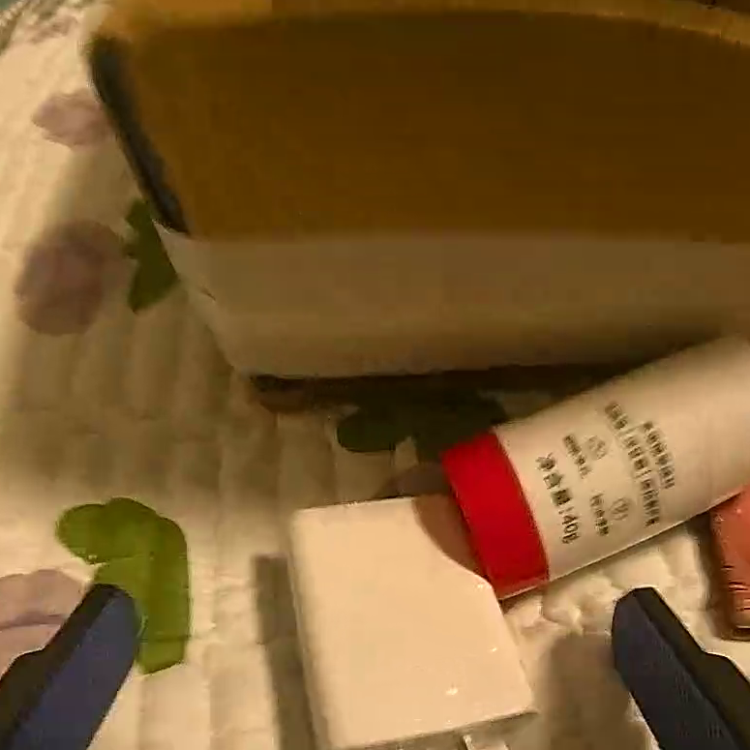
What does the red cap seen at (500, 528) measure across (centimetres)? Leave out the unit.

1.3

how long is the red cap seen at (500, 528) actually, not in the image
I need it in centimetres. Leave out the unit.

3.3

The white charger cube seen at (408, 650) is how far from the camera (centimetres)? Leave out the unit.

10.3

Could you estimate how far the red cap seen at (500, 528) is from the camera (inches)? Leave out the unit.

4.5

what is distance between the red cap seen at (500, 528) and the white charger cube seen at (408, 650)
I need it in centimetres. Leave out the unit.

3.0

